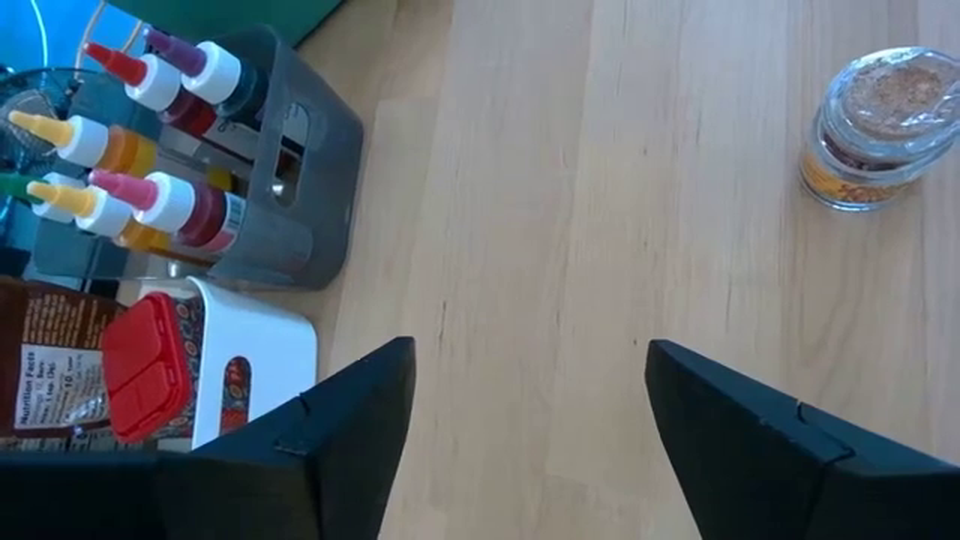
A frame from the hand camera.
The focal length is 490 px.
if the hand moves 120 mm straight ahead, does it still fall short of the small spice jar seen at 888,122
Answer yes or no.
no
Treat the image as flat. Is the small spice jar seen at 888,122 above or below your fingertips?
above
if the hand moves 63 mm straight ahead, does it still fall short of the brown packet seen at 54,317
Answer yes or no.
yes
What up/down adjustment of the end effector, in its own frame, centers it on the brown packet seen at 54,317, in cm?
5 cm down
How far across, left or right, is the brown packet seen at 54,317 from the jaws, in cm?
23 cm to the left
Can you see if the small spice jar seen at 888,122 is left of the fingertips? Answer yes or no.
no
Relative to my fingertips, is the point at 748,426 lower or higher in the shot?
lower
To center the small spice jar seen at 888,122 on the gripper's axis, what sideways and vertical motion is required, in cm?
12 cm to the right / 5 cm up
